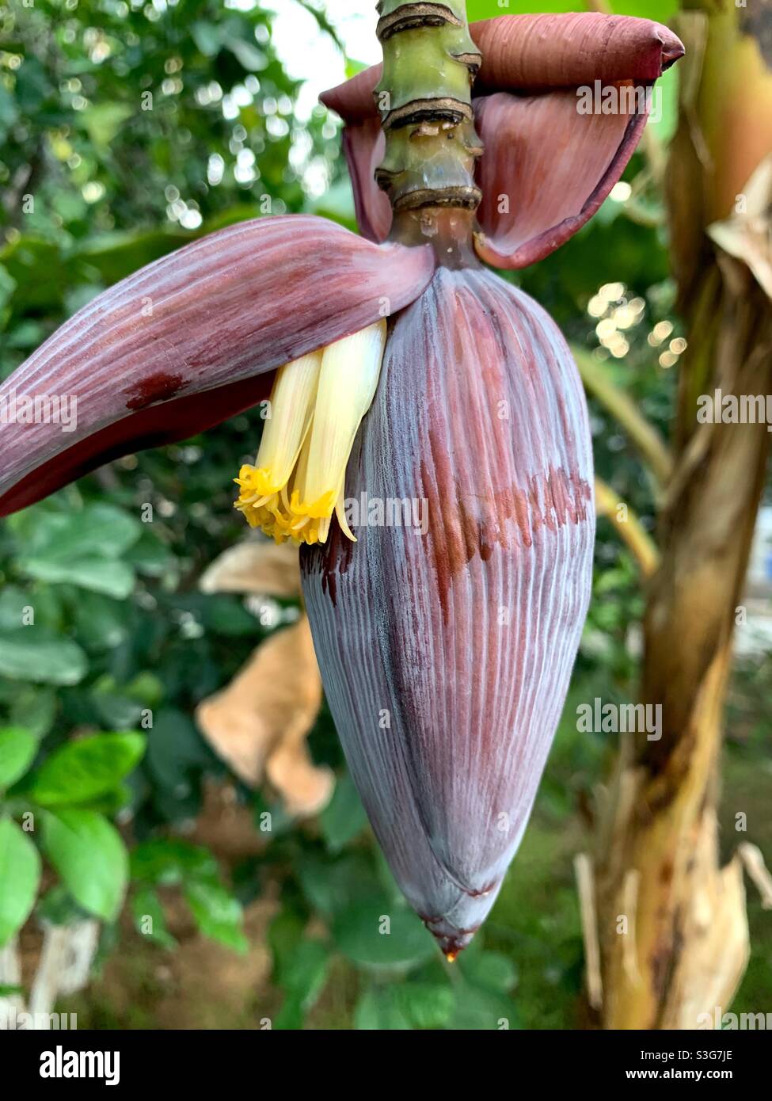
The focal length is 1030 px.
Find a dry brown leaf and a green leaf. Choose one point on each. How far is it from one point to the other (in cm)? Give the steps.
Dry brown leaf: pixel (273, 719), depth: about 54.9 cm
Green leaf: pixel (83, 533), depth: about 64.2 cm
Offset across the image: about 16.3 cm
Depth offset = 64.2 - 54.9 = 9.3 cm
Straight-line distance = sqrt(offset across the image^2 + depth offset^2) = sqrt(16.3^2 + 9.3^2) = 18.8 cm
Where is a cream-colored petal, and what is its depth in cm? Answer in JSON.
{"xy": [340, 415], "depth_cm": 29.0}
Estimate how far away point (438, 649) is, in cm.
28.8
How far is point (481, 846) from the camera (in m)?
0.30
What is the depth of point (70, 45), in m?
0.83
